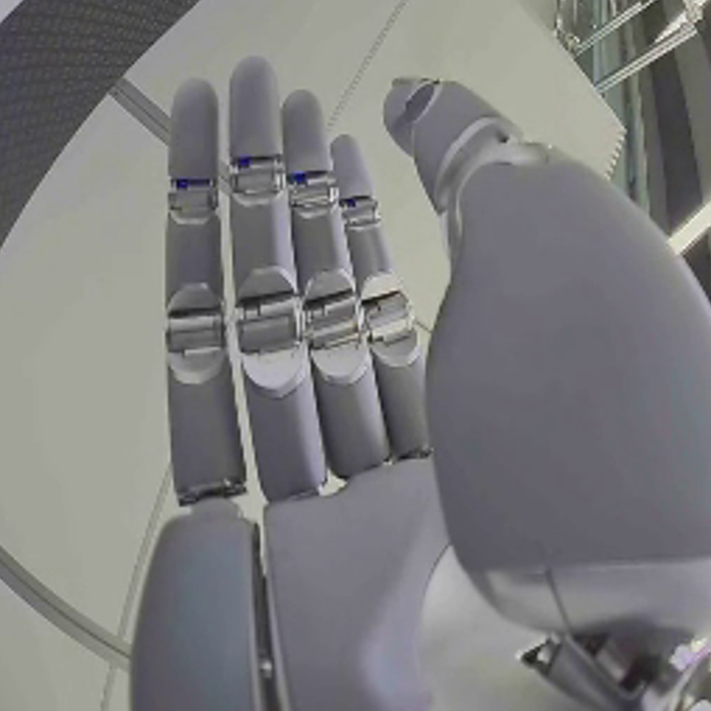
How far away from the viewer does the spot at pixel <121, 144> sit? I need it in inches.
33.3 in

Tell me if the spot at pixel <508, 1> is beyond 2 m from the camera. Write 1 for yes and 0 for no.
0

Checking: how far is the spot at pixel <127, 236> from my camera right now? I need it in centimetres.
89.0 cm

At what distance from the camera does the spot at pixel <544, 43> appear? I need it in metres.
0.925 m

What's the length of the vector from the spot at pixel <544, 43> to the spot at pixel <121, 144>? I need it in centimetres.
130.1 cm

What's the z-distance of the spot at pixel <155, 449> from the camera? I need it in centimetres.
98.7 cm

